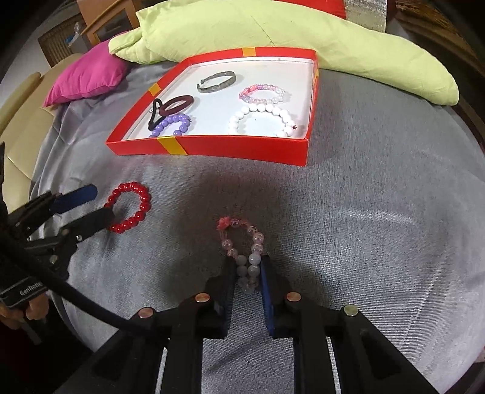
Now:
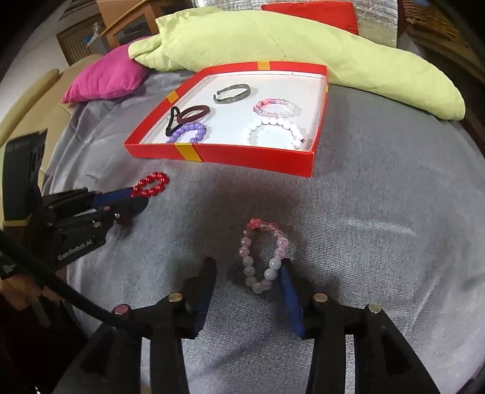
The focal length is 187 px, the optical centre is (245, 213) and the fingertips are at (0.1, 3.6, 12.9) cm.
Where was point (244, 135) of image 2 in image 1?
[231, 123]
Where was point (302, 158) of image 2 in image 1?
[295, 146]
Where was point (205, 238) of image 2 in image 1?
[196, 237]
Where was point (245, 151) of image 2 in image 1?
[233, 141]
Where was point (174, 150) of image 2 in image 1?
[158, 145]
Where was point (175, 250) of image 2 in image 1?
[165, 253]
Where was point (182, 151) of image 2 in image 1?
[166, 145]
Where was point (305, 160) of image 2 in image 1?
[299, 148]
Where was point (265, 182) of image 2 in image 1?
[256, 173]
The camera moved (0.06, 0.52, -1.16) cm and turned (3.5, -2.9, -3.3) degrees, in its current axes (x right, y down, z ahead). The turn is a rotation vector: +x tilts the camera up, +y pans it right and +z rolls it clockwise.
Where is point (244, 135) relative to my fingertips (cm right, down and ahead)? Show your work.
In image 1: (231, 123)
Lens distortion: small
Corrected for the turn = (231, 123) rotated by (-3.5, 2.9, 3.3) degrees = (245, 136)
Parallax in x = 245 - 244 = 1 px, too small to triangulate
Depth by eye ≈ 19.3 cm
Right of the camera ≈ -0.1 cm
Down from the camera ≈ -8.7 cm
Offset = (right, down, depth) - fingertips = (-0.1, -8.7, 19.3) - (0.1, 3.6, 12.9) = (-0.2, -12.3, 6.4) cm
Between the fingers? no
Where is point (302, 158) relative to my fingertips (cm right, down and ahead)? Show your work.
In image 1: (295, 146)
Lens distortion: small
Corrected for the turn = (295, 146) rotated by (-3.5, 2.9, 3.3) degrees = (308, 161)
Parallax in x = 308 - 302 = 6 px, too small to triangulate
Depth by eye ≈ 14.2 cm
Right of the camera ≈ 4.6 cm
Down from the camera ≈ -4.5 cm
Offset = (right, down, depth) - fingertips = (4.6, -4.5, 14.2) - (0.1, 3.6, 12.9) = (4.5, -8.1, 1.3) cm
Between the fingers? no
